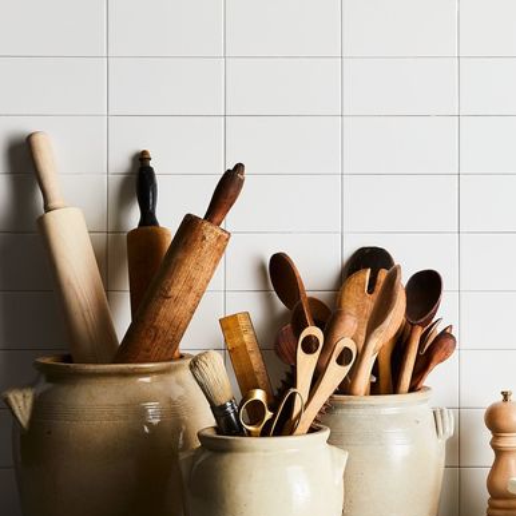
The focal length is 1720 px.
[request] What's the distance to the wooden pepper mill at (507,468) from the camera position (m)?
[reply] approx. 2.269 m
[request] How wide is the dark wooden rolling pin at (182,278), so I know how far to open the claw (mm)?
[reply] approx. 62 mm
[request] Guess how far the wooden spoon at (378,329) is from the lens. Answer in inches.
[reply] approx. 83.5 in
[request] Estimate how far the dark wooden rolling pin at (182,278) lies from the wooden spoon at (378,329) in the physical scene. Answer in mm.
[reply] approx. 254 mm
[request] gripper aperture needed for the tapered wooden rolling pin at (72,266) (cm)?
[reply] approx. 5.5 cm
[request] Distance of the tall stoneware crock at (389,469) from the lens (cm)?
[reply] approx. 215.2 cm
